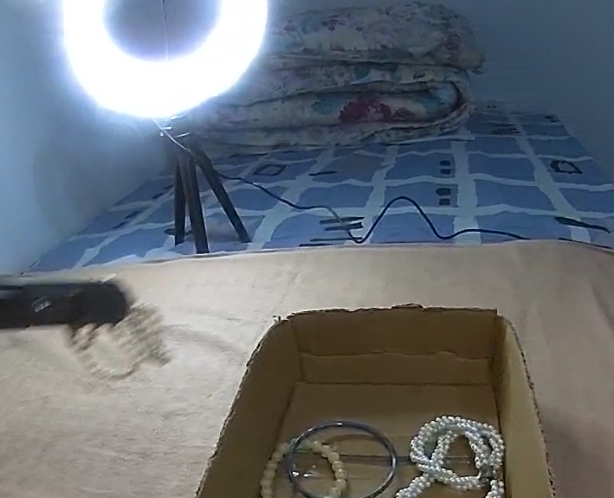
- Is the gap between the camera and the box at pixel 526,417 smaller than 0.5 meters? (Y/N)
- Y
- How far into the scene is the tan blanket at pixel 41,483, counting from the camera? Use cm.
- 35.5 centimeters
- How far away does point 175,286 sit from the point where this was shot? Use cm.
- 62.5 centimeters
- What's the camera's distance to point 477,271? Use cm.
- 54.7 centimeters
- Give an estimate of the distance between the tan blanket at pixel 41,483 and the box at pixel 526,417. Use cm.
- 35.8 centimeters
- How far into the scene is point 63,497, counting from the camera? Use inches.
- 13.3 inches
